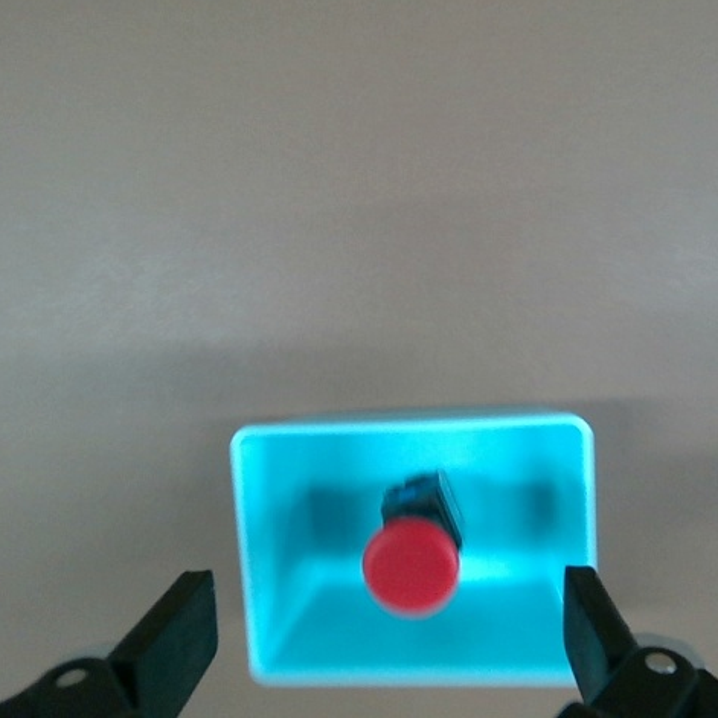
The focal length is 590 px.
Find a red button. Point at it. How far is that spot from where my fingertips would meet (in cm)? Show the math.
Where the fingertips would meet: at (393, 582), depth ≈ 16.4 cm
Red button: at (410, 564), depth ≈ 23.0 cm
Ahead = object depth − fingertip depth = 23.0 − 16.4 = 6.6 cm
Right of the fingertips ≈ 0.3 cm
Down from the fingertips ≈ 1.8 cm
Total distance = √(ahead² + right² + down²) = √(6.6² + 0.3² + 1.8²) = 6.8 cm
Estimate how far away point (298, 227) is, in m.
0.30
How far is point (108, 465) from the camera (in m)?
0.32
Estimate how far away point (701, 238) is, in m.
0.28
